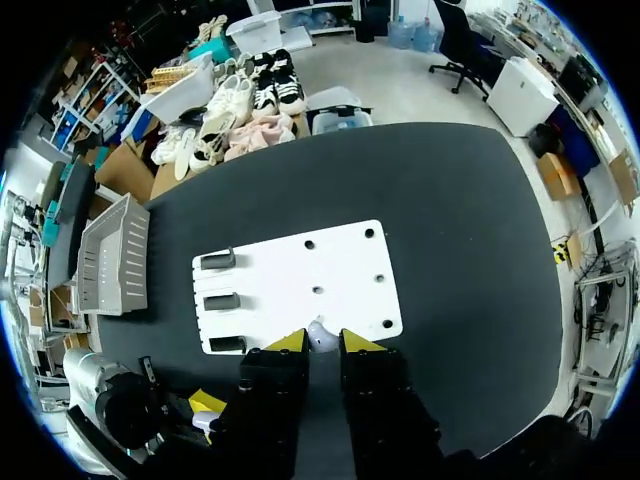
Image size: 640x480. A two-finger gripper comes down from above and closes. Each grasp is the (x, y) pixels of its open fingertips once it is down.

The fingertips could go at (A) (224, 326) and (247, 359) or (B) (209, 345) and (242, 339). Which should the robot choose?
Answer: A

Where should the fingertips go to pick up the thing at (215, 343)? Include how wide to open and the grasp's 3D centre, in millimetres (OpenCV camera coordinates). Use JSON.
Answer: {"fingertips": [[230, 327], [236, 356]], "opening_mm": 42, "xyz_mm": [-129, 129, 260]}

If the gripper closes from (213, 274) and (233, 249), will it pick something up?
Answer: No

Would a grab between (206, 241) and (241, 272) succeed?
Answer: No

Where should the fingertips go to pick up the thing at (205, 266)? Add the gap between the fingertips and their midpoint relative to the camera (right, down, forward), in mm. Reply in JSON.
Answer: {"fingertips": [[221, 249], [224, 276]], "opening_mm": 41, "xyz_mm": [-149, 17, 285]}

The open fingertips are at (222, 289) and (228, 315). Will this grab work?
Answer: Yes

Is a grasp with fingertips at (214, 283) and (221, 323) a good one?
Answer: Yes

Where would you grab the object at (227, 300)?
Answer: [[223, 288], [228, 316]]

